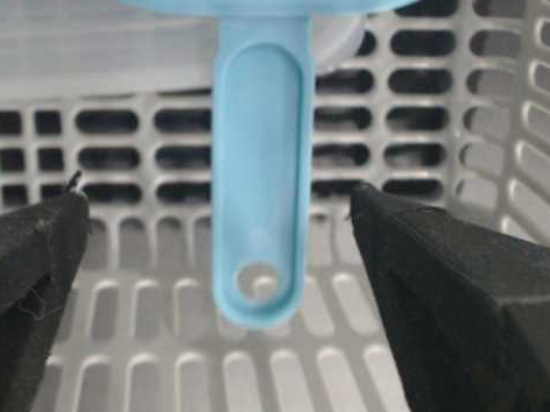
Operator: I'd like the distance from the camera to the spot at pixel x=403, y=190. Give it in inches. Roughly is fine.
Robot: It's about 11 inches away.
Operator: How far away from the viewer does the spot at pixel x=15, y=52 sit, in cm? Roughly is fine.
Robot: Around 18 centimeters.
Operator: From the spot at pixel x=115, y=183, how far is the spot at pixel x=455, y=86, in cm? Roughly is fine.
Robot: I'd say 13 centimeters.
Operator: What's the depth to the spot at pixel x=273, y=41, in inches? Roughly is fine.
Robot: The spot at pixel x=273, y=41 sits about 7 inches away.
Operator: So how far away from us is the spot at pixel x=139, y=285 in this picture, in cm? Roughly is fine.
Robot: It's about 26 centimeters away.
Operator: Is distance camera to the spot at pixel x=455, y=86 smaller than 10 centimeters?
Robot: no
